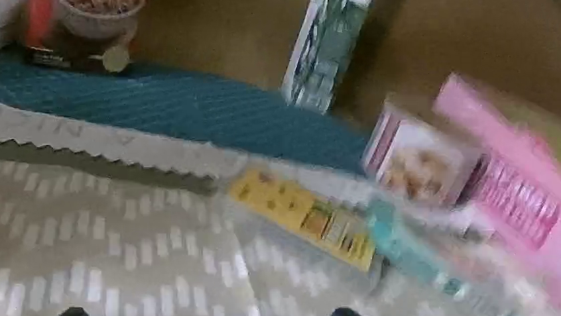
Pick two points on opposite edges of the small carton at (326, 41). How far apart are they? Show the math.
Actual span ≈ 5.4 cm
Opposite edges: (298, 32), (353, 51)
Apparent span = √((353 - 298)² + (51 - 32)²) = 58 px
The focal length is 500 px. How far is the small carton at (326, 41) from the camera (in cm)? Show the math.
Depth = focal length · actual span / apparent span = 500 · 5.4 / 58 = 46.6 cm
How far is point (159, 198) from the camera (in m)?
0.239
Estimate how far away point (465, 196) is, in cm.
36.7
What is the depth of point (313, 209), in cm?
25.2
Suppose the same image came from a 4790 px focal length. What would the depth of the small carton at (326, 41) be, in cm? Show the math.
Depth = focal length · actual span / apparent span = 4790 · 5.4 / 58 = 446.0 cm
